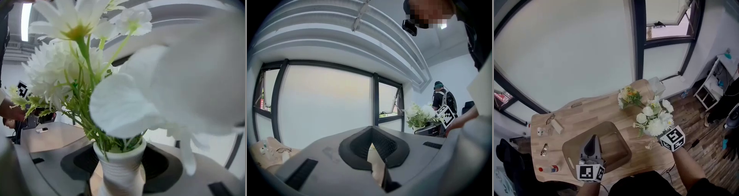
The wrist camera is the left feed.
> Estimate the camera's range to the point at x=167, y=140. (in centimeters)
around 65 cm
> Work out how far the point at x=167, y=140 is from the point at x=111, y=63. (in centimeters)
around 134 cm
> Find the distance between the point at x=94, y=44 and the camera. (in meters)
around 0.91 m
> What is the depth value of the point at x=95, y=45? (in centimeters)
around 92 cm
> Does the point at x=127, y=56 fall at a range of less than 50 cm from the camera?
no
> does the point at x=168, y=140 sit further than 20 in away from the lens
yes
